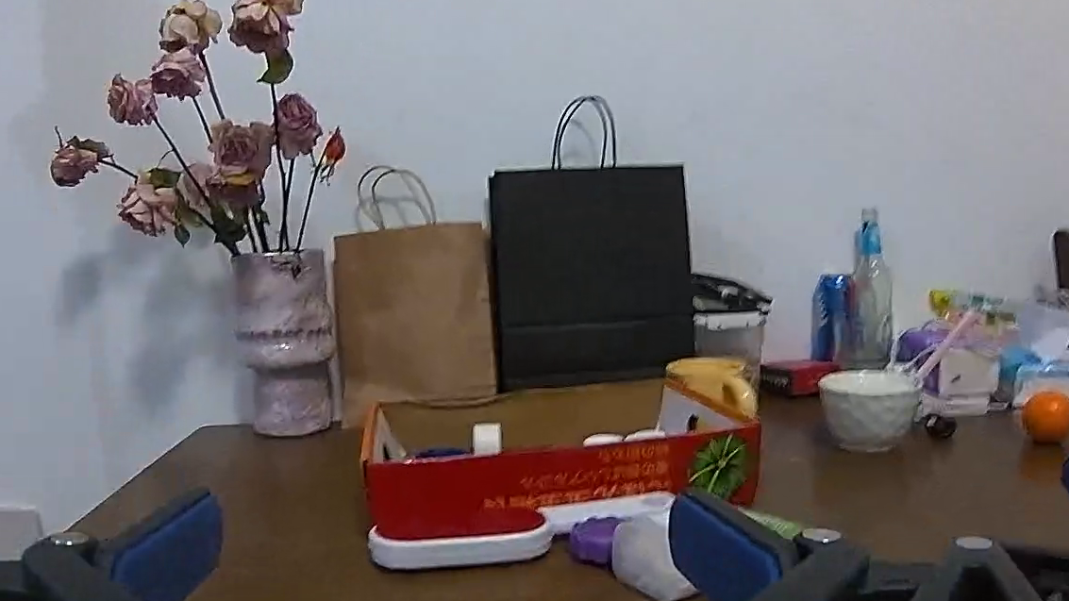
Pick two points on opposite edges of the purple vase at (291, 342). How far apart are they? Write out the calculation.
True size: about 12.3 cm
Edge pixels: (239, 348), (333, 338)
Apparent size = sqrt((333 - 239)^2 + (348 - 338)^2) = 95 px
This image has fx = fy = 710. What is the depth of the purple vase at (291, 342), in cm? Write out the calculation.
Depth = focal length * true size / apparent size = 710 * 12.3 / 95 = 91.9 cm
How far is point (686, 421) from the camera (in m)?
0.70
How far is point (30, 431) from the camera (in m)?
1.02
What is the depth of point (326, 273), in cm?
98.4
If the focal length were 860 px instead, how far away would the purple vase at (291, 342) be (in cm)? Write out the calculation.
Depth = focal length * true size / apparent size = 860 * 12.3 / 95 = 111.3 cm
